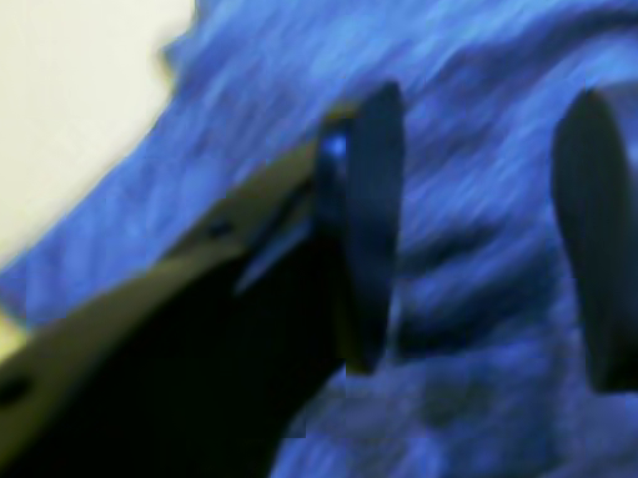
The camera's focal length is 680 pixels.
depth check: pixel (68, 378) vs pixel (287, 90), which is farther pixel (287, 90)
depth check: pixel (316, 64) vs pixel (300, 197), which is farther pixel (316, 64)
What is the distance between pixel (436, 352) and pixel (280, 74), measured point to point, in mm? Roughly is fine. 77
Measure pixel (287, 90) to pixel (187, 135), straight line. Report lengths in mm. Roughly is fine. 24
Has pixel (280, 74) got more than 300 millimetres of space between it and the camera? no
